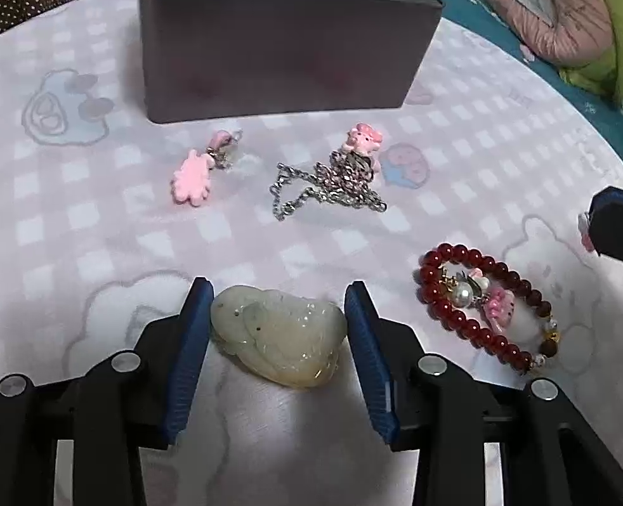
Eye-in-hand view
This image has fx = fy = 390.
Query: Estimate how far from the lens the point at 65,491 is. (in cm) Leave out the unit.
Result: 8.8
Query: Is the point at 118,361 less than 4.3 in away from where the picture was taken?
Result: yes
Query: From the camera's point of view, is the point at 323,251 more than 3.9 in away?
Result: yes
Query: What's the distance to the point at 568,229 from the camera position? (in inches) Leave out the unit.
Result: 7.7
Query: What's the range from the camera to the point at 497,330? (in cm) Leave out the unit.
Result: 15.2
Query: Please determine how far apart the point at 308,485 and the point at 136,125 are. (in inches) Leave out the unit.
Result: 6.5
